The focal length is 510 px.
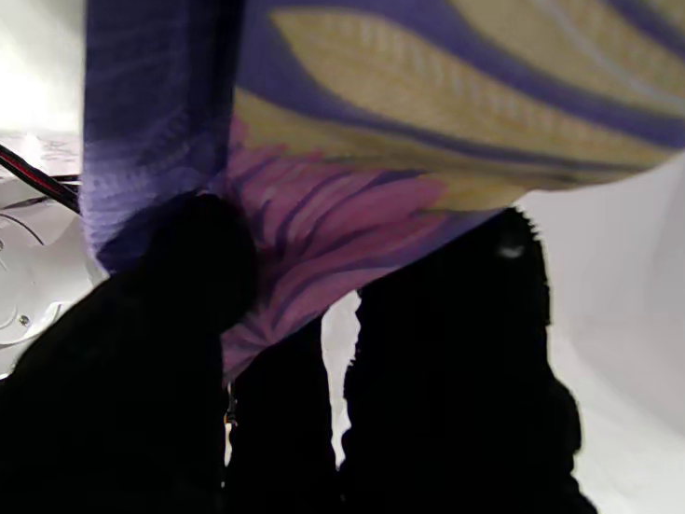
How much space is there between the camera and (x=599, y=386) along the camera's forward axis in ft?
1.62

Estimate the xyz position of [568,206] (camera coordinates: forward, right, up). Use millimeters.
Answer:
(563, 232, 51)

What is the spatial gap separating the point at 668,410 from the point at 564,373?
0.294ft

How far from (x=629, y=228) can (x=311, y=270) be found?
1.630ft

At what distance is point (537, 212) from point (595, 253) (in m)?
0.09

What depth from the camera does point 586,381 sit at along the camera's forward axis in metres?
0.51

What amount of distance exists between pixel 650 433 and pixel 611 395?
0.04m

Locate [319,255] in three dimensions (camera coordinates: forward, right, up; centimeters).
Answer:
(9.5, -0.5, 0.0)

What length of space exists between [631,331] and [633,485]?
135mm

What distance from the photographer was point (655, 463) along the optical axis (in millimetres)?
458

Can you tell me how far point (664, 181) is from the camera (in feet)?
1.63

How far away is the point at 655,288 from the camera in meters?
0.48

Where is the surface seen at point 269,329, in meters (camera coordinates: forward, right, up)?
(0.105, -0.015, -0.015)

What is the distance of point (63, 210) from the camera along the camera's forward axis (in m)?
0.28

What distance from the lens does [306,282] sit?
98 millimetres

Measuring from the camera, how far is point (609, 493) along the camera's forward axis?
1.584 ft

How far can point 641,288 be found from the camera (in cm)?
49.3
